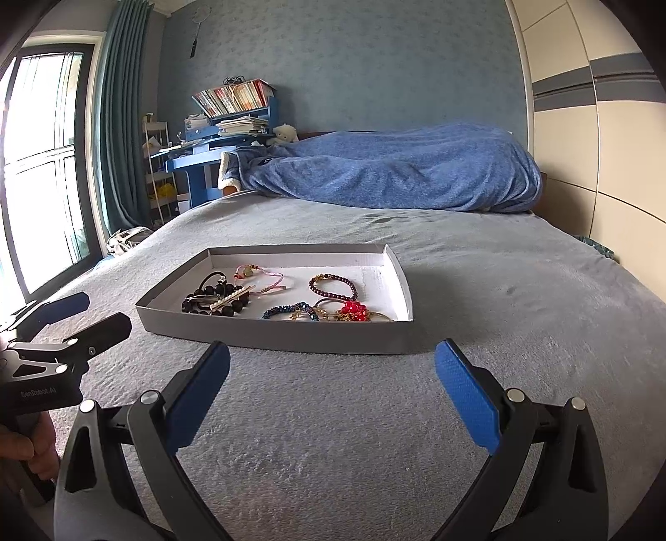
Guess how far the blue blanket @ (395, 170) is from the lens.
roughly 0.915 m
What's the camera's distance to the shallow grey tray @ (283, 331)?
roughly 0.211 m
Ranking the spot at (247, 393) and the spot at (324, 268) by distance from the camera, which comes out farther?
the spot at (324, 268)
How far into the scene is the spot at (132, 320), counting from the camera?
roughly 0.262 m
What's the distance between the blue blanket @ (395, 170) and the shallow grey tray @ (283, 331)?
roughly 0.882 m
